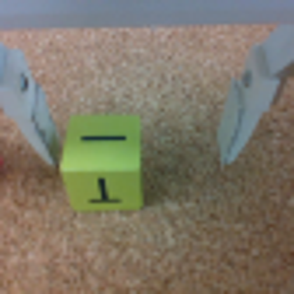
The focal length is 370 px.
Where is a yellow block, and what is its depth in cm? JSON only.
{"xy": [103, 162], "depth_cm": 15.3}
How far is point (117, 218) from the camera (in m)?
0.175
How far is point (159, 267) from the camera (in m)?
0.160
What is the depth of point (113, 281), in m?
0.156
